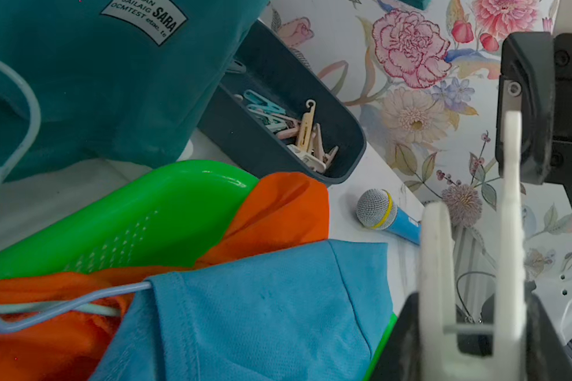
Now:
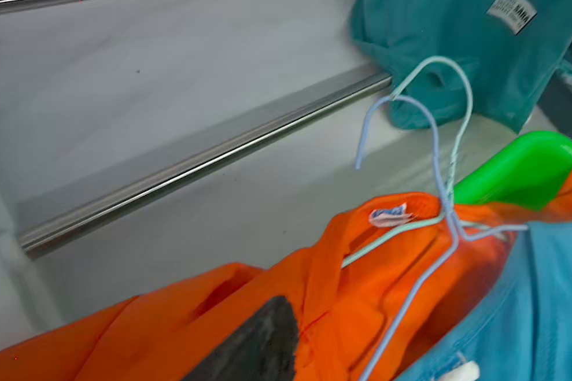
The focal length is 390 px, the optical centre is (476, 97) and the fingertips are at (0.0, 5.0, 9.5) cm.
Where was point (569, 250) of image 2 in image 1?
[220, 297]
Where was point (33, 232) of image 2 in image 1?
out of view
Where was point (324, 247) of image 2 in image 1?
out of view
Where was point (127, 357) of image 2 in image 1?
out of view
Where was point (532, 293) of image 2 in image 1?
[157, 370]
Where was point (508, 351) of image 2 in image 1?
out of view
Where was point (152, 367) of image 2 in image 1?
out of view
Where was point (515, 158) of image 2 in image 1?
[141, 201]
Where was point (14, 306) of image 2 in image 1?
out of view
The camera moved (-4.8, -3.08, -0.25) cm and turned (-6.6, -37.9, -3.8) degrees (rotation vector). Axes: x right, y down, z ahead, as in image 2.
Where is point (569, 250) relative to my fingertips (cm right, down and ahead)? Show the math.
In image 1: (220, 297)
Lens distortion: small
With the camera's turn undone = (220, 297) rotated by (6.6, 37.9, 3.8) degrees = (503, 209)
Parallax in x = 503 - 569 = -66 px
Pixels from centre = 503 - 476 = 27 px
Depth = (focal length * move right - pixels from centre * move ahead) / parallax = (390 * (-4.8) - 27 * (-0.25)) / (-66) = (-1872 - (-6.75)) / (-66) = -1865.25 / (-66) = 28.3 cm
Right of the camera: about 6.8 cm
Down from the camera: about 10.4 cm
From the fingertips = (right, down, depth) - fingertips = (6.8, 10.4, 28.3) - (0.0, 5.0, 9.5) = (6.8, 5.4, 18.8) cm
Between the fingers? no
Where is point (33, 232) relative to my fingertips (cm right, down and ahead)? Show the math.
In image 1: out of view, so can't triangulate
Depth by eye: about 20.6 cm
Right of the camera: about -23.5 cm
Down from the camera: about 6.7 cm
From the fingertips = (right, down, depth) - fingertips = (-23.5, 6.7, 20.6) - (0.0, 5.0, 9.5) = (-23.5, 1.7, 11.1) cm
Between the fingers? no
